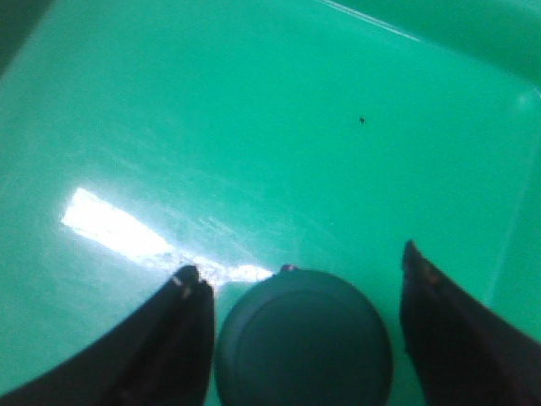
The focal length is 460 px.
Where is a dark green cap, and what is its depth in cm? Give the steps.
Location: (303, 340)
Endpoints: (219, 336), (388, 336)
Span in the image = 388 − 219 = 169 px
Real span ≈ 3.8 cm
Depth = focal length × real span ÷ span in the image = 460 × 3.8 ÷ 169 = 10.3 cm
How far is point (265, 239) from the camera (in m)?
0.185
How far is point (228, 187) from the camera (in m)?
0.190
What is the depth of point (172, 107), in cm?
19.8
